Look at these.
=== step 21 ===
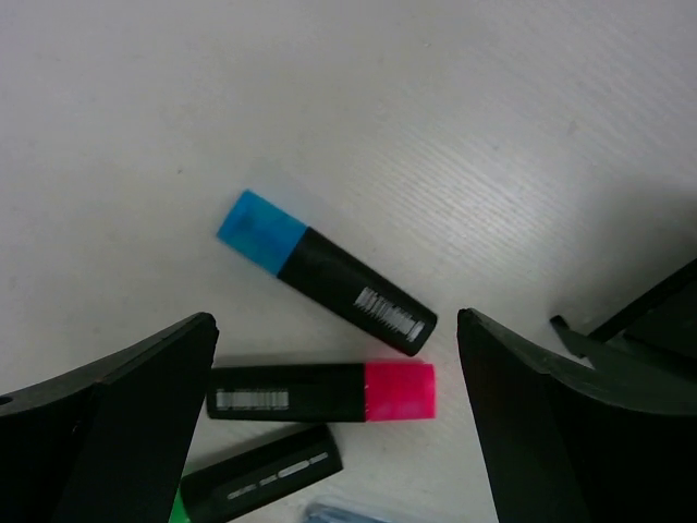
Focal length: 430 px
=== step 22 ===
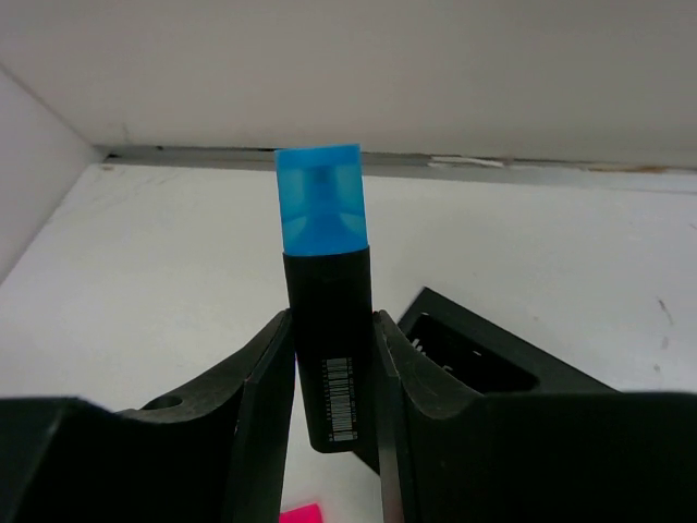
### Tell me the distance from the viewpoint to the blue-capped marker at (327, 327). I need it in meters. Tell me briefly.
Estimated at 0.134 m.

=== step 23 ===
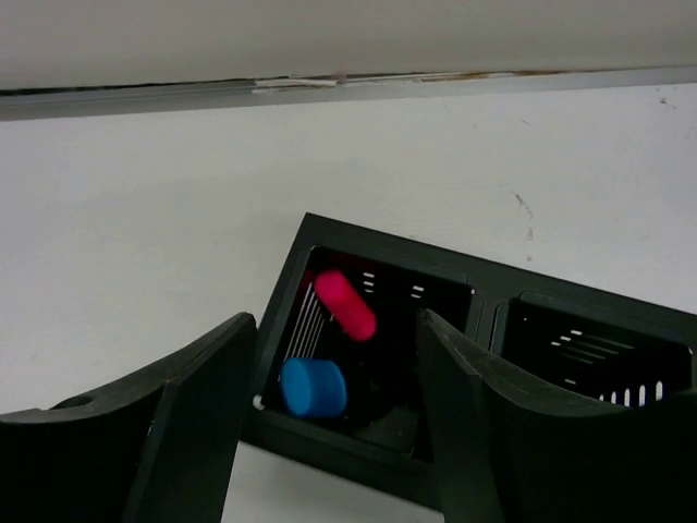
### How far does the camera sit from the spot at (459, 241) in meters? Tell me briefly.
0.341 m.

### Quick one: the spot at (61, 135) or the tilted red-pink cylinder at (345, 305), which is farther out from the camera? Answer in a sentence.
The spot at (61, 135) is further away.

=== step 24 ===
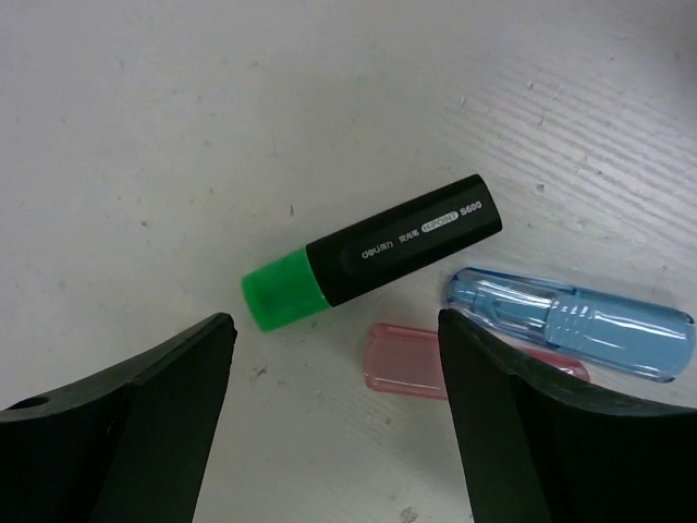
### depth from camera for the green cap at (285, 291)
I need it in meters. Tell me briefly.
Maybe 0.170 m.

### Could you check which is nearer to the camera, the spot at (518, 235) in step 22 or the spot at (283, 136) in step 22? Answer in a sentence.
It looks like the spot at (518, 235) in step 22 is nearer.

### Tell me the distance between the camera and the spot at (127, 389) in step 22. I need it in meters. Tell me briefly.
0.465 m.

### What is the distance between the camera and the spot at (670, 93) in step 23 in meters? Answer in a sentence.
That's 0.396 m.

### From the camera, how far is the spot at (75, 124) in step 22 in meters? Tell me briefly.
About 0.712 m.

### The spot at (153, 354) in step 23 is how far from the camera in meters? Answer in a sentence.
It's roughly 0.314 m from the lens.

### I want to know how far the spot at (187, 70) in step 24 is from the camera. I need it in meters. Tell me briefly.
Depth: 0.189 m.

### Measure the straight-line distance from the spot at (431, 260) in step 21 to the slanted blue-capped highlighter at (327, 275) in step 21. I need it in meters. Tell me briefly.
Somewhere around 0.051 m.

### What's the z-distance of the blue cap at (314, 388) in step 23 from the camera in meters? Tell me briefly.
0.182 m from the camera.

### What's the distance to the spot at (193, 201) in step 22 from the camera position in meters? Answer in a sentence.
The depth is 0.594 m.

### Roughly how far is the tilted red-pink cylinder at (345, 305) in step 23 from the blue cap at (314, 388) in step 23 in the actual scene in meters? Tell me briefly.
Around 0.043 m.

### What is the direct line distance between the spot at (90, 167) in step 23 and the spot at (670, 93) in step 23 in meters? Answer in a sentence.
That's roughly 0.537 m.

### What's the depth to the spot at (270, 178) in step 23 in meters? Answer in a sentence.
The spot at (270, 178) in step 23 sits about 0.373 m away.

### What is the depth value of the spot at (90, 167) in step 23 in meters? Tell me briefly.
Maybe 0.385 m.

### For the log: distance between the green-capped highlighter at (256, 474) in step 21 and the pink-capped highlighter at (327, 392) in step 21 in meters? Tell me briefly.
Just about 0.052 m.

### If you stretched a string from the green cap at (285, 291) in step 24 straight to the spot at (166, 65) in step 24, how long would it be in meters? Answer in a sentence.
I get 0.117 m.

